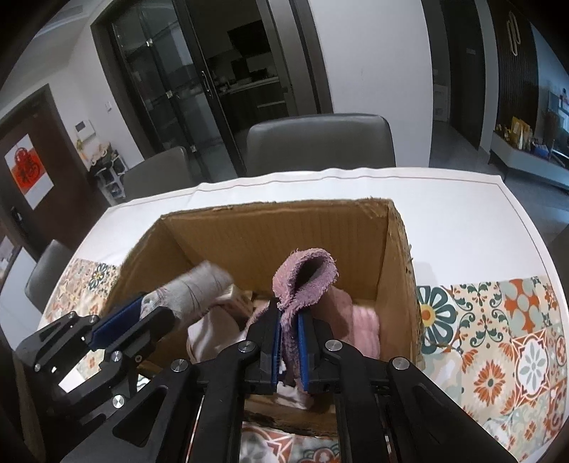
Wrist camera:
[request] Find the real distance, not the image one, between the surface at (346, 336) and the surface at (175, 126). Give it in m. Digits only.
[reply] 1.788
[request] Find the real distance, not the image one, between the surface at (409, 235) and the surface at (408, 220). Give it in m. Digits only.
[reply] 0.034
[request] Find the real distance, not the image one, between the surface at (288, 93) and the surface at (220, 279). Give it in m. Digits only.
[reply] 1.443
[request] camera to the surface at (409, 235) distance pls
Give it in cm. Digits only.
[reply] 29.7
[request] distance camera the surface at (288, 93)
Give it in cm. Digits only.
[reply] 119.1
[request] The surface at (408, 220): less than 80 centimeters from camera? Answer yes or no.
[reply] Yes.
